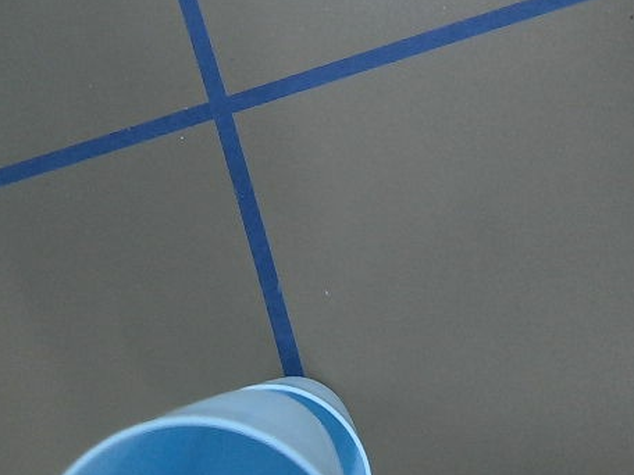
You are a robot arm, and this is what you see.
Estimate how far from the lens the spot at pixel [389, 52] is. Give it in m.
0.337 m
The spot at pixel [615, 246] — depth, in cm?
32.4 cm
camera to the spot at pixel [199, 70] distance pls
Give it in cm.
34.4 cm
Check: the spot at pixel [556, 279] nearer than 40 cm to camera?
yes
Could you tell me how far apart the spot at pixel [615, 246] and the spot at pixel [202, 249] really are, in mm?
210 mm
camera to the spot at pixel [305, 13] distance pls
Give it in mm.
341 mm
